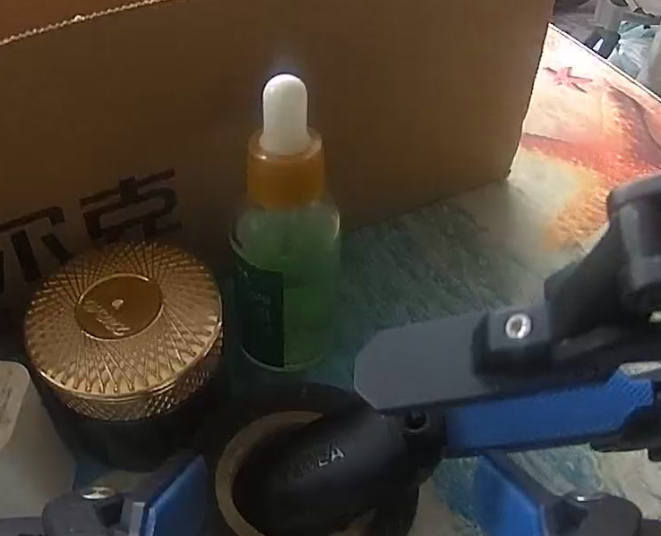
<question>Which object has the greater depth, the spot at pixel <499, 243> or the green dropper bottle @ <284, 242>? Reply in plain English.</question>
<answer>Ranking the spot at pixel <499, 243> and the green dropper bottle @ <284, 242> by depth, the farther comes out as the spot at pixel <499, 243>.</answer>
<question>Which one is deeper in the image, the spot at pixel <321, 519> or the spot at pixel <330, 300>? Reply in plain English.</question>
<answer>Between the spot at pixel <330, 300> and the spot at pixel <321, 519>, the object deeper in the scene is the spot at pixel <330, 300>.</answer>
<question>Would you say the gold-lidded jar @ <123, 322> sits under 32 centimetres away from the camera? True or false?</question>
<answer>true</answer>
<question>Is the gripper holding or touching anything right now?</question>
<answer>A black cylindrical object with pale lettering is right at the gripper's jaws, and it seems to be touching or held by them.</answer>
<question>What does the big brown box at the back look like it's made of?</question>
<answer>It looks like it's made of cardboard.</answer>
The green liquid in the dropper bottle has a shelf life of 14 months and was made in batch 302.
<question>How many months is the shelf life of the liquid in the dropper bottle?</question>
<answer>14 months</answer>
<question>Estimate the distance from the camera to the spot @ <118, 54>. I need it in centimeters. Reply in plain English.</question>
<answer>From the viewpoint of this photo, the spot @ <118, 54> is 16.4 centimetres away.</answer>
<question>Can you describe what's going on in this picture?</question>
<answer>A black and blue gripper reaches over a table with a colourful printed surface, close to a black cylindrical object and a tan ring. Nearby stand a container with a patterned gold lid and a bottle of green liquid with a white dropper top. A large brown box with dark printed characters sits behind them.</answer>
